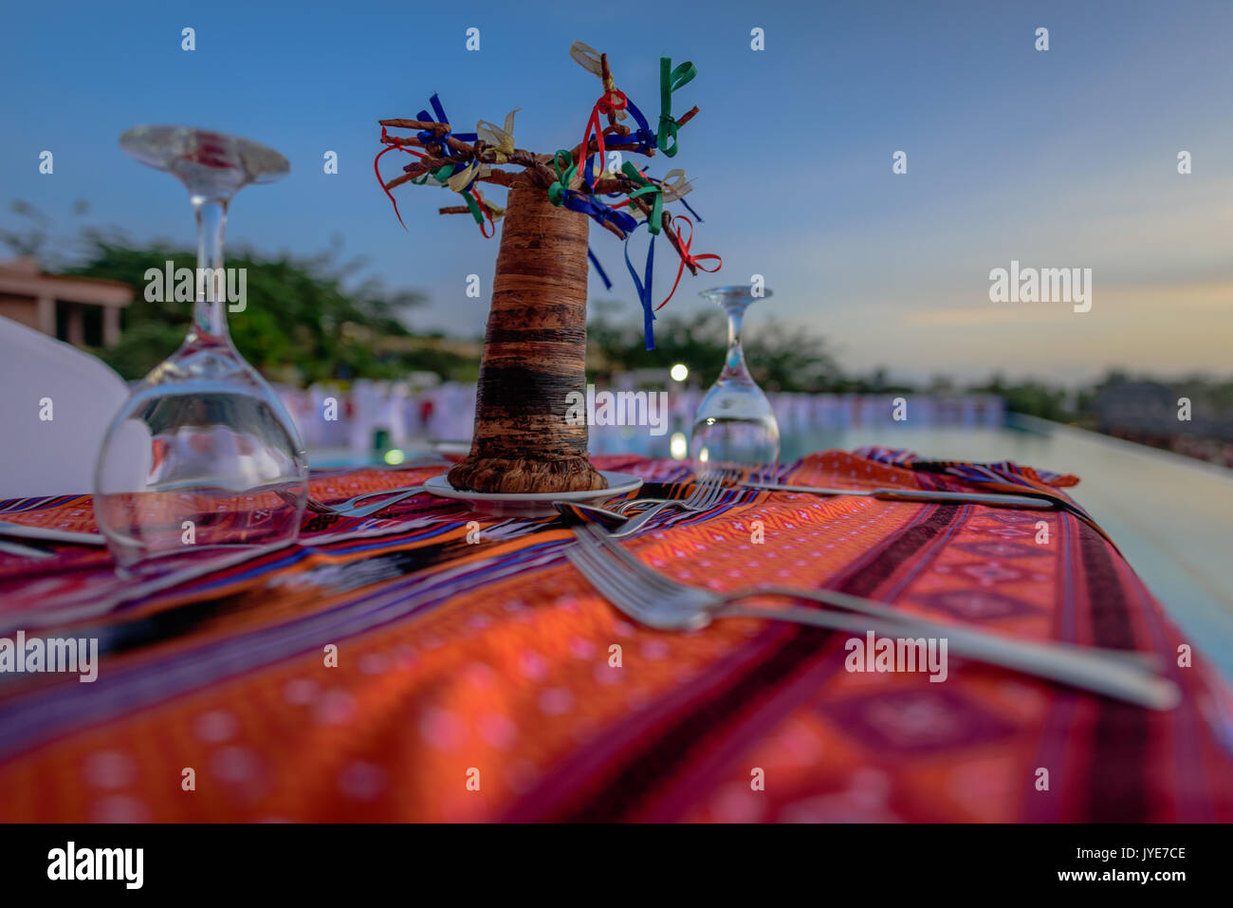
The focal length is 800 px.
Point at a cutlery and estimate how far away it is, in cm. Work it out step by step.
Position in the image: (876, 619)
Edges: (566, 554), (1178, 693)
Size in pixels = √((1178 - 566)² + (693 - 554)²) = 628 px
Real size ≈ 20.4 cm
Distance from the camera = focal length × real size / size in pixels = 800 × 20.4 / 628 = 26.0 cm
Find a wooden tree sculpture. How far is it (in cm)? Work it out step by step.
Position in the image: (547, 268)
Edges: (518, 490), (578, 42)
Size in pixels = √((578 - 518)² + (490 - 42)²) = 452 px
Real size ≈ 27.7 cm
Distance from the camera = focal length × real size / size in pixels = 800 × 27.7 / 452 = 49.0 cm
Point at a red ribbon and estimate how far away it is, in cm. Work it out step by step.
Position in the image: (377, 169)
Edges: (382, 126), (403, 229)
Size in pixels = √((403 - 382)² + (229 - 126)²) = 105 px
Real size ≈ 6.3 cm
Distance from the camera = focal length × real size / size in pixels = 800 × 6.3 / 105 = 48.0 cm
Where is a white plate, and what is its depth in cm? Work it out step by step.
Position in the image: (533, 497)
Edges: (424, 490), (641, 485)
Size in pixels = √((641 - 424)² + (490 - 485)²) = 217 px
Real size ≈ 12.7 cm
Distance from the camera = focal length × real size / size in pixels = 800 × 12.7 / 217 = 46.8 cm
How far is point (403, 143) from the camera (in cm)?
48.5
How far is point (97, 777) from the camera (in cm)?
19.9
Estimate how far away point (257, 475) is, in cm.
39.0
